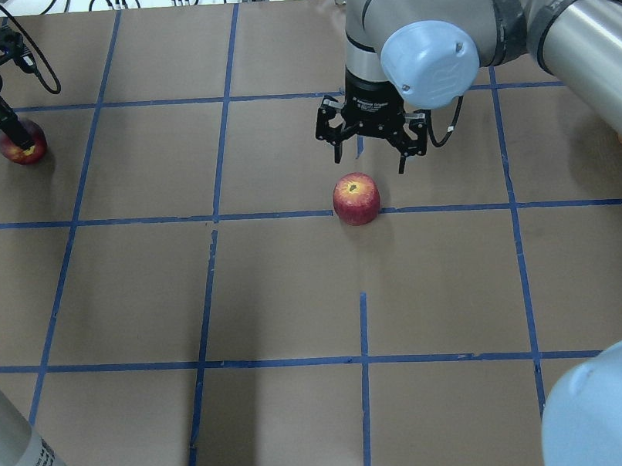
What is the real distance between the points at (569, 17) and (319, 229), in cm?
52.2
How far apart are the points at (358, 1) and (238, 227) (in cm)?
46.7
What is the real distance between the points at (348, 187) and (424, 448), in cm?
38.8
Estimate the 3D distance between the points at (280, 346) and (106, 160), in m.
0.463
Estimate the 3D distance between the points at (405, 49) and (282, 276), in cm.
47.5
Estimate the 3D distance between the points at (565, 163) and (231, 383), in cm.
63.8
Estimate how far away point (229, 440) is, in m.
0.749
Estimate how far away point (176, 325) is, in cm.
82.5
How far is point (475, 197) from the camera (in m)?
0.885
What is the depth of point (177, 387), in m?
0.783
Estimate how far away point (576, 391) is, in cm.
23.7
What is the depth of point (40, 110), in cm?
100.3
